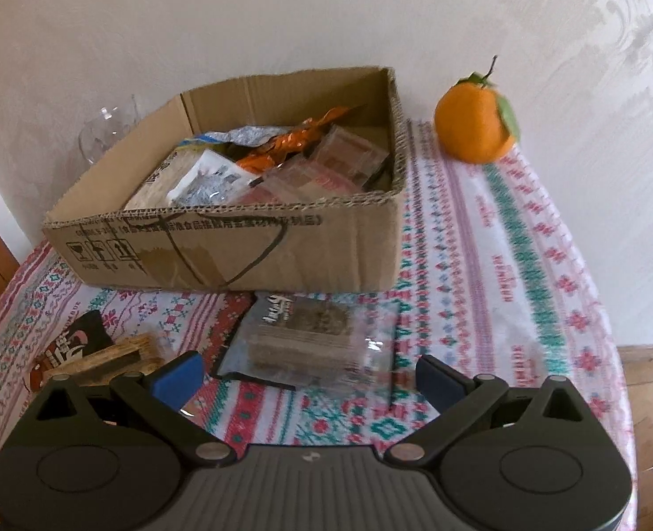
Report the depth value at the spot at [319, 414]. No need to be exact.
Answer:
approximately 0.14 meters
The spot at [111, 202] or the box at [243, 246], farther from camera?
Answer:
the spot at [111, 202]
The leaf at [508, 117] is how far from the camera? No need to be exact.
Answer:
approximately 0.25 meters
From the camera, how far is the patterned tablecloth at [521, 259]? No need to be exact.
Answer:
approximately 0.20 meters
Distance, the box at [243, 246] to the patterned tablecloth at [521, 259]? No need to be exact.
Answer:
approximately 0.18 meters
